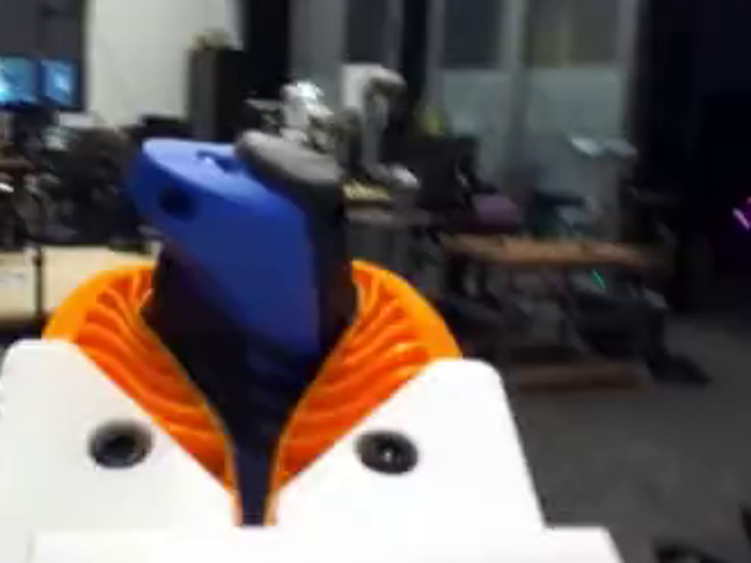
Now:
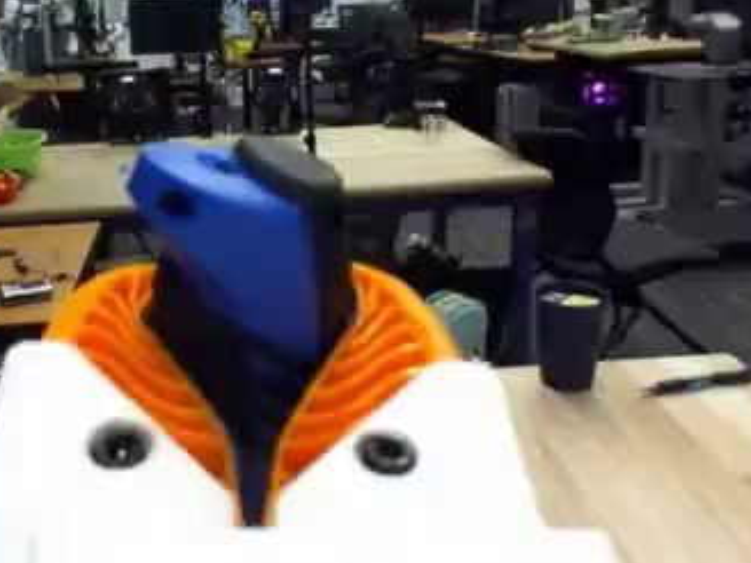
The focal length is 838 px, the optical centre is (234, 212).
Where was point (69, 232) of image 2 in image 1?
out of view
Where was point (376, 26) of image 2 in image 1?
[104, 151]
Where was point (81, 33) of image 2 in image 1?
out of view
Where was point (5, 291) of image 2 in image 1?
out of view
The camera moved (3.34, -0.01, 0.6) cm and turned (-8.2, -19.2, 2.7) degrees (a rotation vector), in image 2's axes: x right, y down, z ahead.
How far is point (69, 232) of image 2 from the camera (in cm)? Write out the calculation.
Match in image 1: out of view, so can't triangulate
Depth by eye ≈ 196.9 cm
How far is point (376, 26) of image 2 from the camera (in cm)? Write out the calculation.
Match in image 1: (104, 151)
Lens distortion: small
Without the rotation = (104, 151) rotated by (8.2, 19.2, -2.7) degrees = (382, 26)
Shift in x = 382 − 376 = 6 px, too small to triangulate
Depth by eye ≈ 584.2 cm
